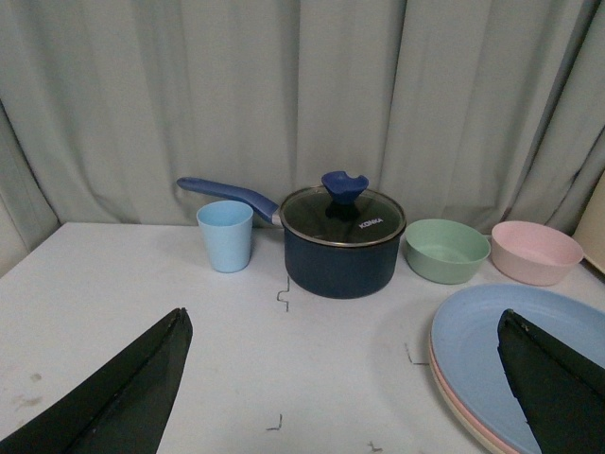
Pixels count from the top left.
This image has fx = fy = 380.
(1) how far in front of the tool tip is the cream-beige plate seen at (453, 406), along the approach
In centimetres, please. Tell me briefly.
Solution: Still 13.9 centimeters.
(2) How far apart sideways are the gripper tips and the cream-beige plate seen at (453, 406), and in what direction in centimetres? Tell me briefly.
Solution: Should be 12.9 centimeters right.
(3) wrist camera: gripper needs up or down to point at the cream-beige plate seen at (453, 406)? Tell me briefly.
Solution: Down, toward the cream-beige plate seen at (453, 406).
